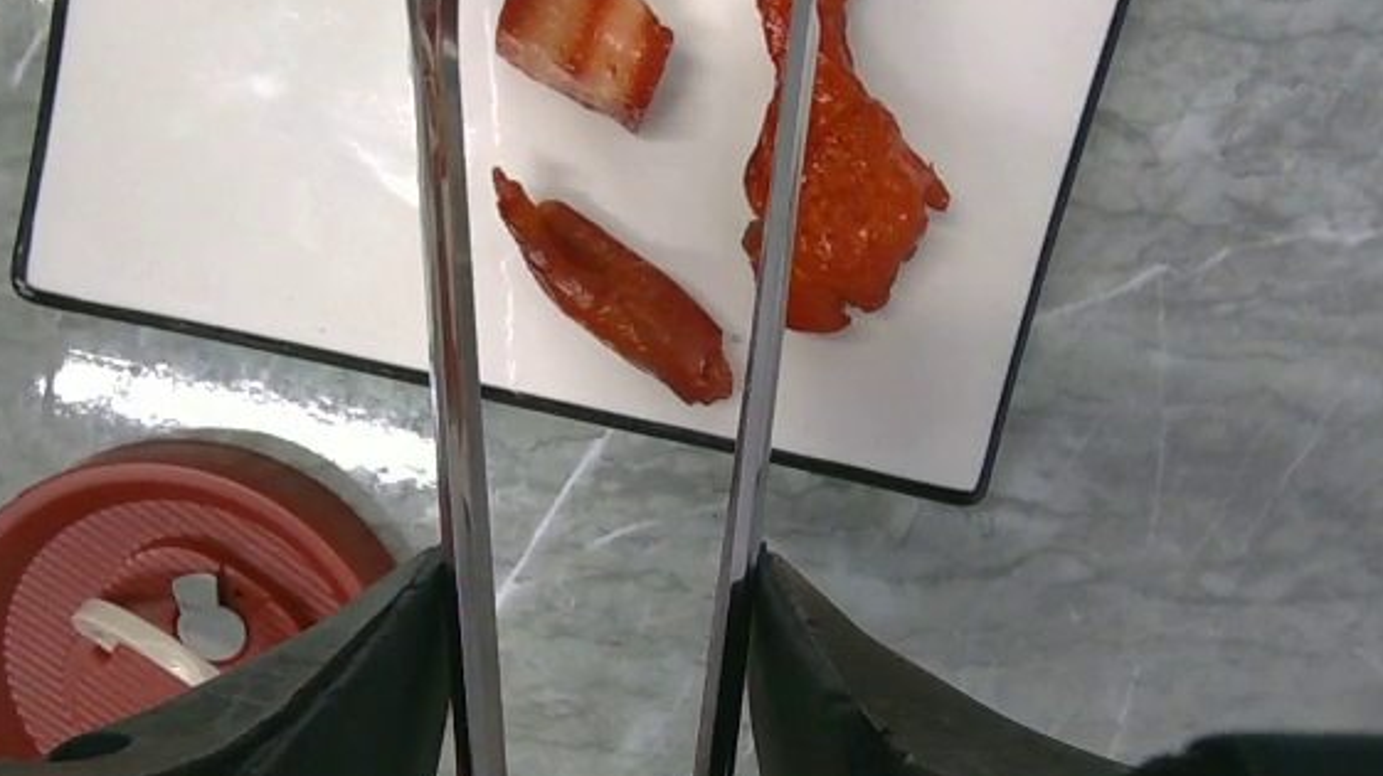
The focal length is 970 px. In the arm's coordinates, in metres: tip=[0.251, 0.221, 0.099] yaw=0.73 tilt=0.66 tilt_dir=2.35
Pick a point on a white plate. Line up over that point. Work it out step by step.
White plate: at (228, 161)
Spot straight below the gripper: (630, 447)
Gap right in the image ≈ -0.084 m
Gap up in the image ≈ 0.068 m
Image right, in the arm's axes = (cos(yaw), sin(yaw)) = (cos(0.73), sin(0.73)) = (0.745, 0.667)
Image up, in the arm's axes = (-sin(yaw), cos(yaw)) = (-0.667, 0.745)
Move = gap right × image right + gap up × image up = -0.084 × (0.745, 0.667) + 0.068 × (-0.667, 0.745) = (-0.108, -0.005) m
New position = tip + move = (0.251, 0.221) + (-0.108, -0.005) = (0.143, 0.216) m
Length of the move = √((-0.108)² + (-0.005)²) = 0.108 m
Lined up already (within 0.02 m)? 0.108 ≥ 0.02, so no
